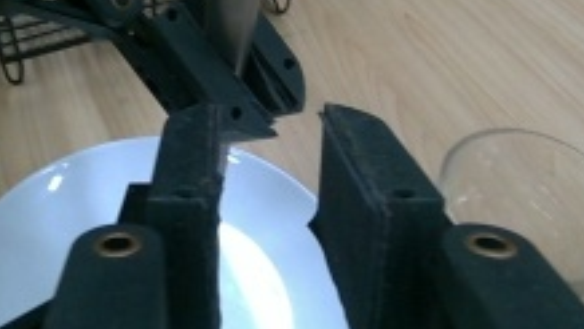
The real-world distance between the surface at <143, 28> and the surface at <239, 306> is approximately 18.3 cm.
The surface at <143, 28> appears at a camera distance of 13.0 cm.
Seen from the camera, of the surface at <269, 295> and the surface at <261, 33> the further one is the surface at <269, 295>.
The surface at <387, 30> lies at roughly 42.2 cm from the camera.
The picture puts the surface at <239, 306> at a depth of 28.4 cm.
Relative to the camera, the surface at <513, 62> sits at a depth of 41.4 cm.
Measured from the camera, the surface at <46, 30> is 38.0 cm away.
